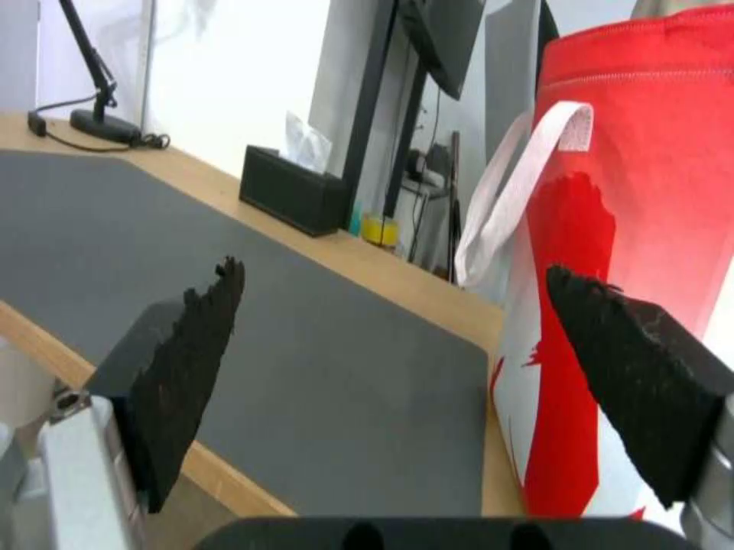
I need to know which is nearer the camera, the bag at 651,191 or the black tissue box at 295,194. the bag
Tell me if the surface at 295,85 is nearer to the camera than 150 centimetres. yes
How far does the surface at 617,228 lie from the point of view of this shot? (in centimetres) 23.3 centimetres
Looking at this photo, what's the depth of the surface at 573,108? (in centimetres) 24.6 centimetres
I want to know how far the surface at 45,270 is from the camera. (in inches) 15.4 inches
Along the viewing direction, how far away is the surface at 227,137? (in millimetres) 1021 millimetres
